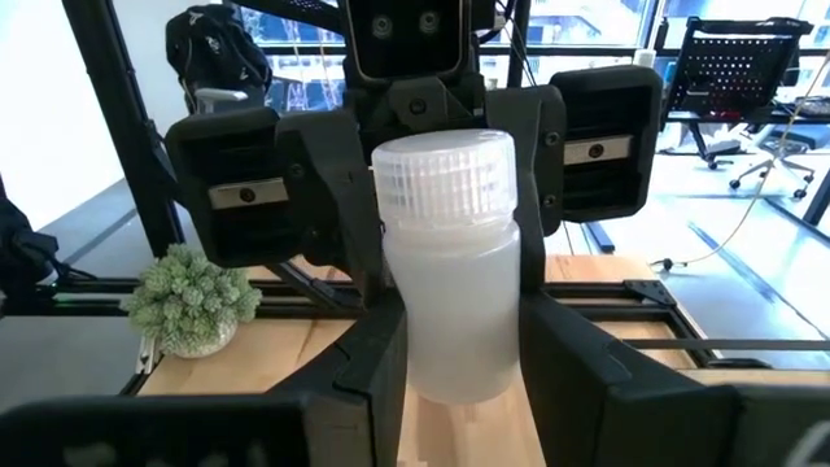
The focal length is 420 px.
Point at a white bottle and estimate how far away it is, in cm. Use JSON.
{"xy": [445, 170], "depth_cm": 8.5}
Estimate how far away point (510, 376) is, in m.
0.104
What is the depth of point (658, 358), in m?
0.561
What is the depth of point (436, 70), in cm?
15.8
